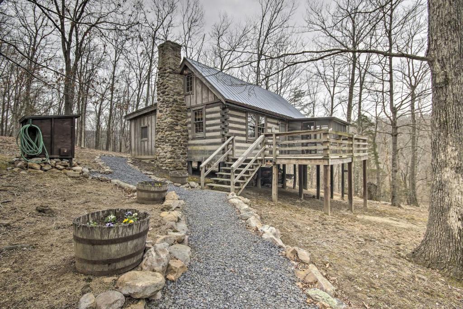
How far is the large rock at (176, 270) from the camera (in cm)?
303.5
